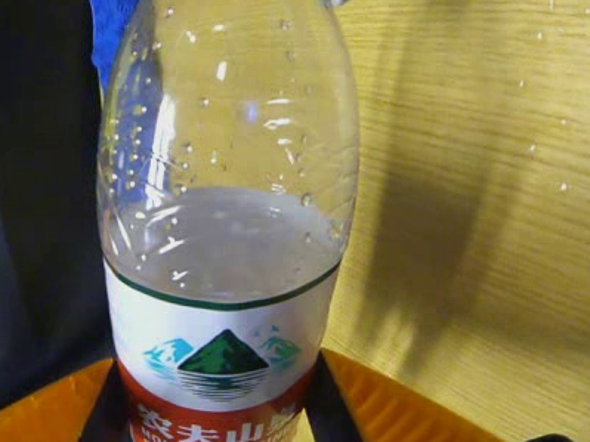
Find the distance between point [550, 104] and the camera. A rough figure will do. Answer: Somewhere near 132 mm.
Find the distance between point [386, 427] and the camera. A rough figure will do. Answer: Somewhere near 106 mm.
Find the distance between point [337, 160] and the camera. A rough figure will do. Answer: Somewhere near 99 mm.
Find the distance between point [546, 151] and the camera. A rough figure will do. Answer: Somewhere near 138 mm.
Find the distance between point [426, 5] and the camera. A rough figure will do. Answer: Somewhere near 159 mm.
